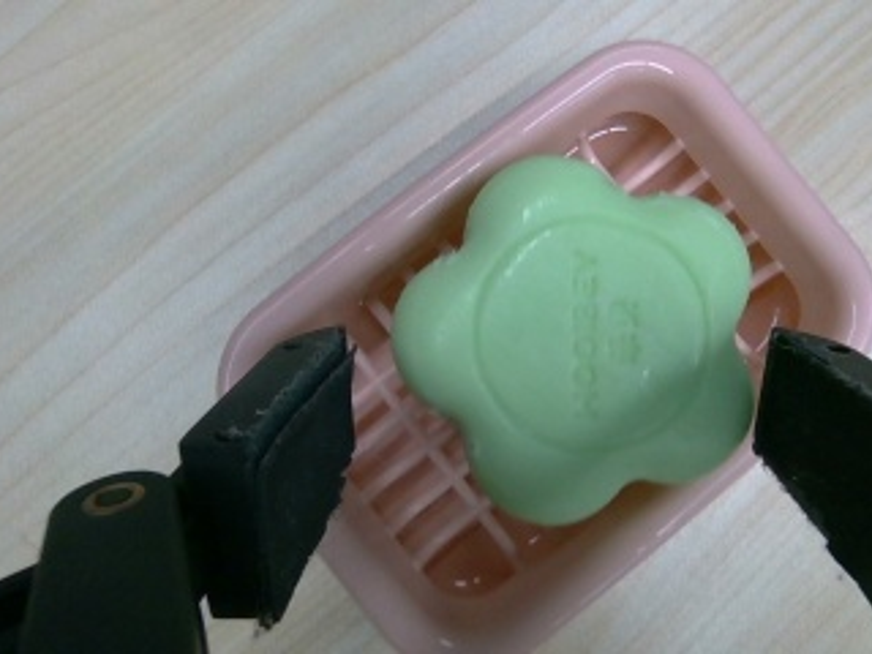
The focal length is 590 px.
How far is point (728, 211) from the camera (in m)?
0.135
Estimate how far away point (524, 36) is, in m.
0.155
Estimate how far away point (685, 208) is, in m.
0.105
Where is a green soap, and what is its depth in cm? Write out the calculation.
Position in the image: (565, 322)
Opposite edges: (567, 158), (575, 518)
Apparent size = √((575 − 567)² + (518 − 158)²) = 360 px
Physical size ≈ 6.2 cm
Distance = focal length × physical size / apparent size = 590 × 6.2 / 360 = 10.2 cm
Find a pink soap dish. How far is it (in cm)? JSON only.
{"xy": [467, 579], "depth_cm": 13.1}
